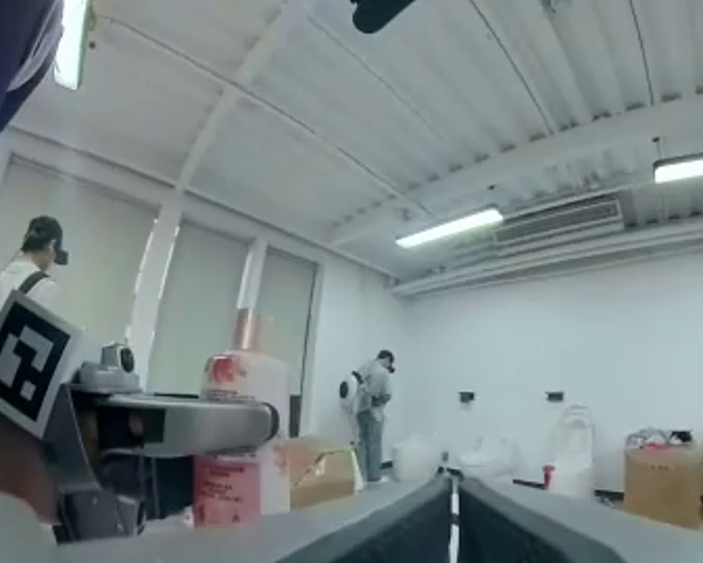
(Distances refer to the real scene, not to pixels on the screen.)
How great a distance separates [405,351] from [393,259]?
146.5 centimetres

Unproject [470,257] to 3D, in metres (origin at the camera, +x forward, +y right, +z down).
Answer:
(3.956, 1.541, -0.340)

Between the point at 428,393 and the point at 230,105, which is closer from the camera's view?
the point at 230,105

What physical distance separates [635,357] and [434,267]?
3.025 meters

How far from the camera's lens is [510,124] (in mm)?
2049

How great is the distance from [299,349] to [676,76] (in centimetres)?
449.6

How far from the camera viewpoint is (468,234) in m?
3.656

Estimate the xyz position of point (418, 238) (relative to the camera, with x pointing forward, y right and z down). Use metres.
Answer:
(3.280, 0.685, -0.459)

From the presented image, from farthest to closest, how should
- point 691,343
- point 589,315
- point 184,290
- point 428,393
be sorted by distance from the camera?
point 428,393
point 184,290
point 589,315
point 691,343

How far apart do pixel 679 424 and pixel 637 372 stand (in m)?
0.690

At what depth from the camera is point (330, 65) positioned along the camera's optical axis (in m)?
1.943

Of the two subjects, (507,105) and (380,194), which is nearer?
(507,105)

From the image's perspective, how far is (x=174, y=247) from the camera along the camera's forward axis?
3.430 metres

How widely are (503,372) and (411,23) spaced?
11.848ft

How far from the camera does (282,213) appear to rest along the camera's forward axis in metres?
3.817

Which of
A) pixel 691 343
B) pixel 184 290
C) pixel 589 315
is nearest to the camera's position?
pixel 691 343

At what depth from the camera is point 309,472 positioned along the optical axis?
79.39 inches

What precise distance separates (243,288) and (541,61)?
3.531 meters

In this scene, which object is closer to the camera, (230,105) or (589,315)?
(230,105)

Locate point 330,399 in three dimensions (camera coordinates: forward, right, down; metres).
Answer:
(3.997, -0.314, 1.506)

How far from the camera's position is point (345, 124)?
242.7 cm

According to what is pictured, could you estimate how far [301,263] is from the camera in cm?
430.7

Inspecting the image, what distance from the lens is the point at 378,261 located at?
458.3 centimetres
